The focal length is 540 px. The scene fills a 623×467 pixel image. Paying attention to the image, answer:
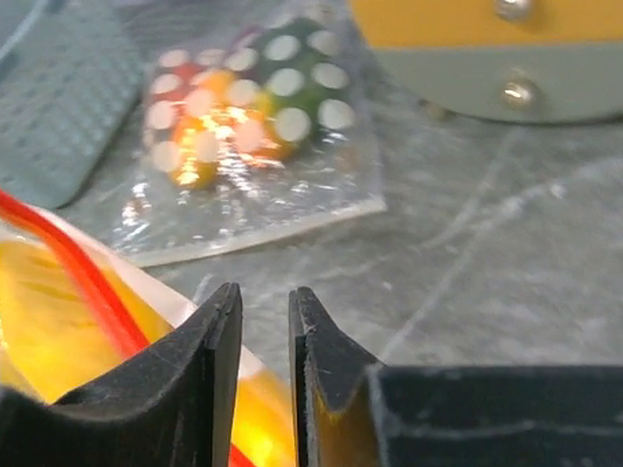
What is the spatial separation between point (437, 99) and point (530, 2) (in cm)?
12.0

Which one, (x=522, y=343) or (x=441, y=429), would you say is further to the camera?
(x=522, y=343)

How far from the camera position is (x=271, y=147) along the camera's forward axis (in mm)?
477

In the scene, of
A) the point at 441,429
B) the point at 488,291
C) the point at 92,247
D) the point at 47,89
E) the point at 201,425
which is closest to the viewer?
the point at 441,429

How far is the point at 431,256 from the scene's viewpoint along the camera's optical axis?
40.7 centimetres

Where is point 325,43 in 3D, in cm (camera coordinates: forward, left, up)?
(49.7, -1.2, 17.6)

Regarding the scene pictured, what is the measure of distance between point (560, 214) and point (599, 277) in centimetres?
5.4

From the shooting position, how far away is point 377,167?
448 millimetres

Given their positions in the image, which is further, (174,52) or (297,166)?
(174,52)

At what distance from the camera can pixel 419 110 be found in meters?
0.487

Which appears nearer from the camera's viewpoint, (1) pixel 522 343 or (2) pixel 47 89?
(1) pixel 522 343

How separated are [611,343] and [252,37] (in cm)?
40.5

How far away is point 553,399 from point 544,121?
1.375 feet

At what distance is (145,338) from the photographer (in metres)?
0.204

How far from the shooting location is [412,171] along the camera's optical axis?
0.455 m

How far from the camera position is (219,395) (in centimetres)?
10.2

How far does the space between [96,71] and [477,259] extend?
457 mm

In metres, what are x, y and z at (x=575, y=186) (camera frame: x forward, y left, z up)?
(0.395, -0.190, 0.034)

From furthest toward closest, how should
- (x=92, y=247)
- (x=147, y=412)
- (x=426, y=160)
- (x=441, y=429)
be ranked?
(x=426, y=160), (x=92, y=247), (x=147, y=412), (x=441, y=429)

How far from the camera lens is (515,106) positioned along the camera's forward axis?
383 millimetres

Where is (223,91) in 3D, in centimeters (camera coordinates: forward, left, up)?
(49.3, 8.1, 13.2)

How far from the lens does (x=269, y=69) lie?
19.31 inches

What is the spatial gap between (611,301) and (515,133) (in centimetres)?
15.6
